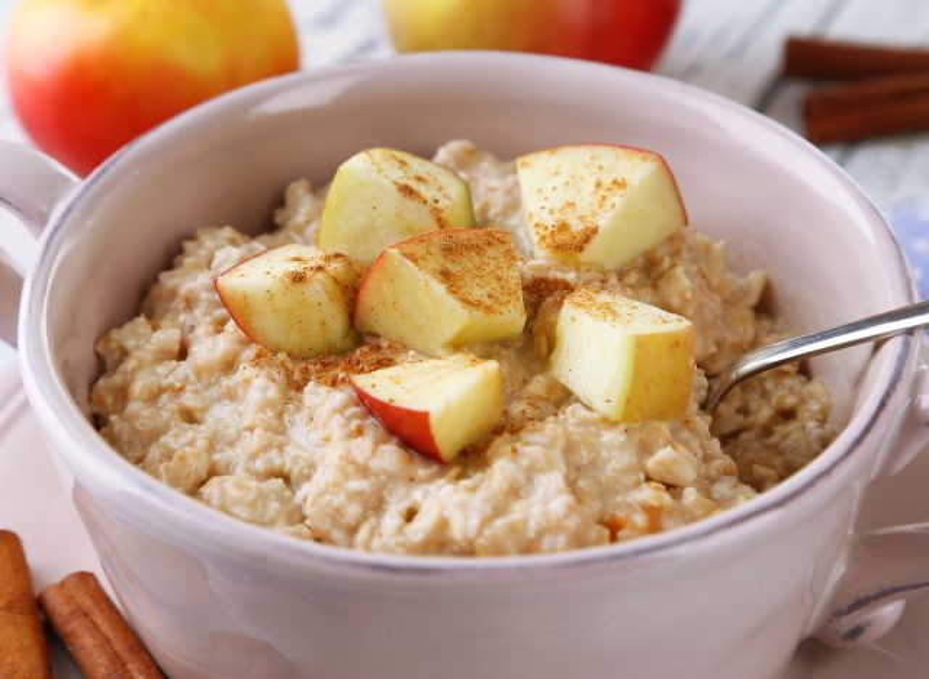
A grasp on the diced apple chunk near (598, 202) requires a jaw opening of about 2.7 cm.
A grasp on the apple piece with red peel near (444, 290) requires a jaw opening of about 2.6 cm.
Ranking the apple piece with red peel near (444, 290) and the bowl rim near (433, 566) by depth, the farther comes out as the apple piece with red peel.
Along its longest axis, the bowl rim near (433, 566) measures 11.9 cm.
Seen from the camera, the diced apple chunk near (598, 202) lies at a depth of 30.9 cm.
